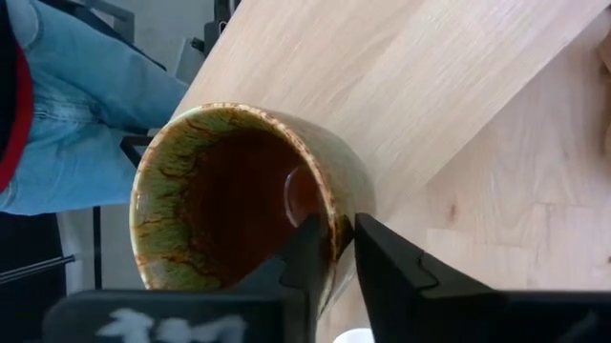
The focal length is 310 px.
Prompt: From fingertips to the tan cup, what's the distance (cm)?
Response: about 8.6 cm

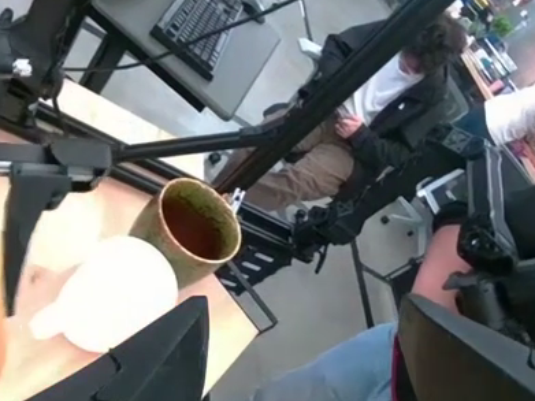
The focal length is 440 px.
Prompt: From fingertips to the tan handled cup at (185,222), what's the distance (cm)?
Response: about 41.5 cm

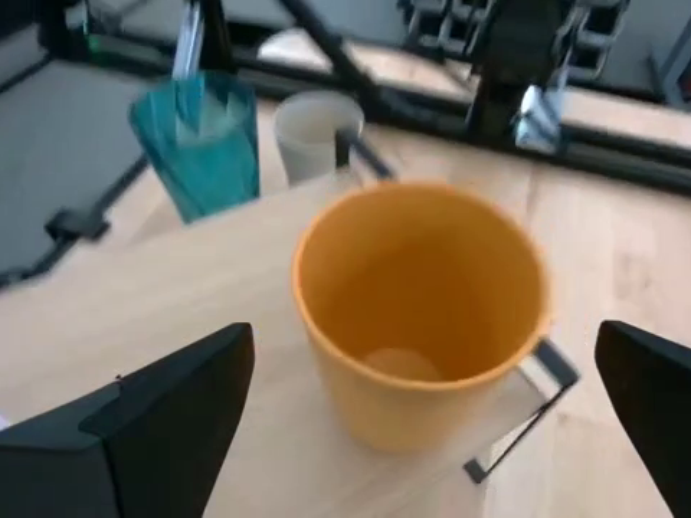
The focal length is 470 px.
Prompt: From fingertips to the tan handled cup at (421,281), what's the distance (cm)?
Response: about 8.6 cm

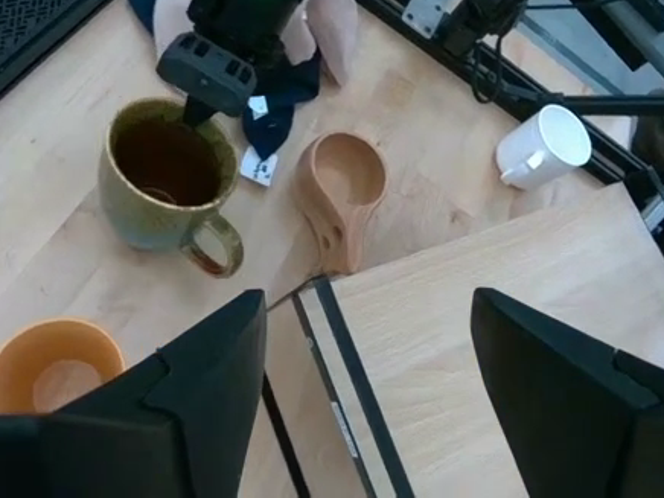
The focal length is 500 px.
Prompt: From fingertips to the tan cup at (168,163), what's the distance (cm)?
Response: about 36.6 cm

